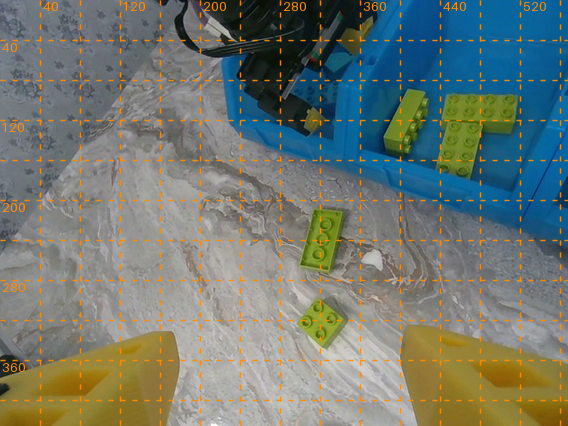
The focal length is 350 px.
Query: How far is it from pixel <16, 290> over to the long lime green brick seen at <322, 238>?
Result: Roughly 45.4cm.
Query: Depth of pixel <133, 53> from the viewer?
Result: 66.2cm or so.
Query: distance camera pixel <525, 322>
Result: About 27.2cm.
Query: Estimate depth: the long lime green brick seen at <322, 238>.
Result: Approximately 35.1cm.
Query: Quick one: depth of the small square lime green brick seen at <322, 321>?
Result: That's 30.8cm.
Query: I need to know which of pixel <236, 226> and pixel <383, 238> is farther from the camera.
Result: Pixel <236, 226> is farther.
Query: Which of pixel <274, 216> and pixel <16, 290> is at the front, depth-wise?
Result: Looks like pixel <274, 216>.
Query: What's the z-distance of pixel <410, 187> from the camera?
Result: It's about 31.2cm away.
